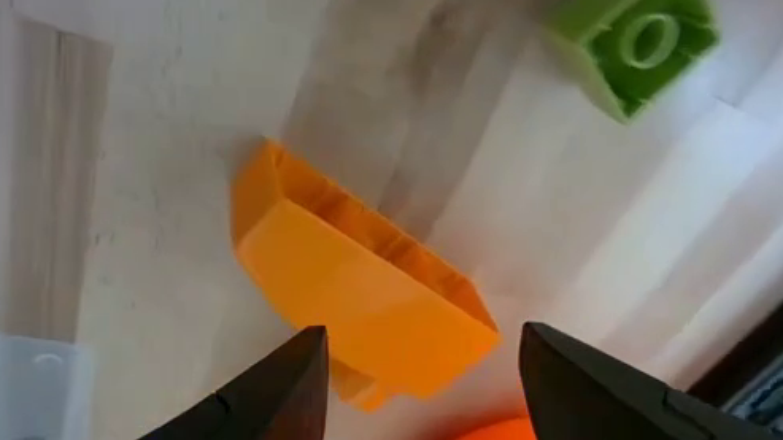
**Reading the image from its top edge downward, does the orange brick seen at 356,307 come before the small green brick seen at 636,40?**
No

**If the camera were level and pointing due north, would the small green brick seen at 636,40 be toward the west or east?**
East

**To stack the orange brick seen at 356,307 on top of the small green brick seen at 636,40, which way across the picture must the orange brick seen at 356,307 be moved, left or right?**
Right

